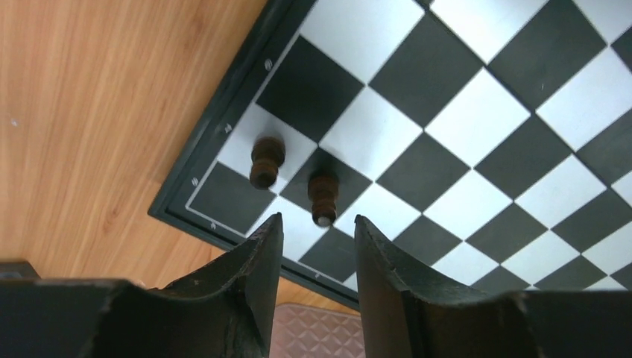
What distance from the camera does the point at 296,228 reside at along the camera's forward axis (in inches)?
7.16

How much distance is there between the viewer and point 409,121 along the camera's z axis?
149 mm

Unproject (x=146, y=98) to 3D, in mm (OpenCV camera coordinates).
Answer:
(-87, -42, 159)

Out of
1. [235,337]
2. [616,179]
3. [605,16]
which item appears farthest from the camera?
[616,179]

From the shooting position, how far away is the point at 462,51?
132 mm

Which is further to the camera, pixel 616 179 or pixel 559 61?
pixel 616 179

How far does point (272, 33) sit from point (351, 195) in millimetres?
86

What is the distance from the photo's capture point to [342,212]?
17.7cm

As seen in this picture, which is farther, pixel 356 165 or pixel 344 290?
pixel 344 290

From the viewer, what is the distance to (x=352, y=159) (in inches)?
6.24

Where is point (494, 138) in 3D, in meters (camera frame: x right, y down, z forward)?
(0.083, -0.021, 0.154)

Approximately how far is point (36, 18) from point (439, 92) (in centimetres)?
17.8

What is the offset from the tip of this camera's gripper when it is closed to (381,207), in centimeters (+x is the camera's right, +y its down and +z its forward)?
(3.4, -0.4, 2.6)

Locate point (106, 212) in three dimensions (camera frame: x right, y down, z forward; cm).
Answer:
(-13.2, 1.8, 19.6)

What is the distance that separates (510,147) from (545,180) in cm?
3.2

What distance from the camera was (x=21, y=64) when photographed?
14.9cm

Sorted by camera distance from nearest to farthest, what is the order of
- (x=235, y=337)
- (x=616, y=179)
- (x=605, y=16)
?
(x=235, y=337) → (x=605, y=16) → (x=616, y=179)

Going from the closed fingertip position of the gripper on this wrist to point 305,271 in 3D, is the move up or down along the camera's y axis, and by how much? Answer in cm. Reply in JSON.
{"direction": "down", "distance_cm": 3.8}

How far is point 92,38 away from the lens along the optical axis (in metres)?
0.144

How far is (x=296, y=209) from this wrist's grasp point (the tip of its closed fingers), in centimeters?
2.8

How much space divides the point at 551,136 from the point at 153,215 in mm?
207

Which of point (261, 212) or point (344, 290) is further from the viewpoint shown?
point (344, 290)

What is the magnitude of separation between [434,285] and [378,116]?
9.1 cm

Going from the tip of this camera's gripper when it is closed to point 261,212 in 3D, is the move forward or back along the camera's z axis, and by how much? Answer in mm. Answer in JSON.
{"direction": "forward", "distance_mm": 26}

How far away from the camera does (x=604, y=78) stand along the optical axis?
14.0 cm

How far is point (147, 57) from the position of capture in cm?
14.9

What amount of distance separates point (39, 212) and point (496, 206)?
0.885 feet
